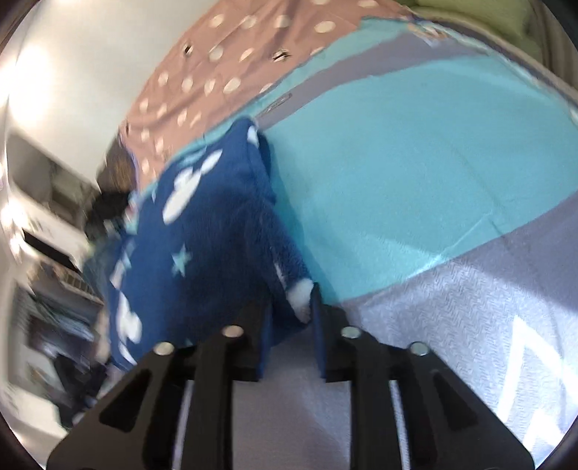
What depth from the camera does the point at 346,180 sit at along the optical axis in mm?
159

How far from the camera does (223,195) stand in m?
0.164

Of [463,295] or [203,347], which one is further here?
[463,295]

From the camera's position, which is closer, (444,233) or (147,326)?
(444,233)

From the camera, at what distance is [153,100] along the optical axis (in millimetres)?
874

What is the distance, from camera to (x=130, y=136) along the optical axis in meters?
0.992

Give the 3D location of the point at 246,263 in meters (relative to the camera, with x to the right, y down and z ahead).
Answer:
(-0.025, 0.017, 0.133)

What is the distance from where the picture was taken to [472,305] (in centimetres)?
8.3

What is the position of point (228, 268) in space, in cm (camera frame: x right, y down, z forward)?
(-3.8, 2.1, 13.8)

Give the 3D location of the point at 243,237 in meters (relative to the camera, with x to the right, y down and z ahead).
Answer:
(-0.028, 0.002, 0.139)

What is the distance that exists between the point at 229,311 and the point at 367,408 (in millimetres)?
100

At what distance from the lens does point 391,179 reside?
14.2cm

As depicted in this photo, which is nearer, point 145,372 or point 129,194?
point 145,372

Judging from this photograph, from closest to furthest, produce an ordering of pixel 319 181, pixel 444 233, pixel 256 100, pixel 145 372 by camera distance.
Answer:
pixel 145 372
pixel 444 233
pixel 319 181
pixel 256 100

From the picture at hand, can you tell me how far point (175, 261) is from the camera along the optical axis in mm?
164

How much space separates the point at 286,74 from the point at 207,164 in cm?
52.6

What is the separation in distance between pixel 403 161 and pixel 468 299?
105 mm

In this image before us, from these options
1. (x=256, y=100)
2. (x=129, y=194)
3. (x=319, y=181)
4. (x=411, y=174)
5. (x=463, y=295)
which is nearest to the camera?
(x=463, y=295)

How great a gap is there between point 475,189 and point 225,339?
0.163 m

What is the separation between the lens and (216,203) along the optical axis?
16.4 cm

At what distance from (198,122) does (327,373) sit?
85.2cm

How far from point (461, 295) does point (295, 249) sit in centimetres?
9.6

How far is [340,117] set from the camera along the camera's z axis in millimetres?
203
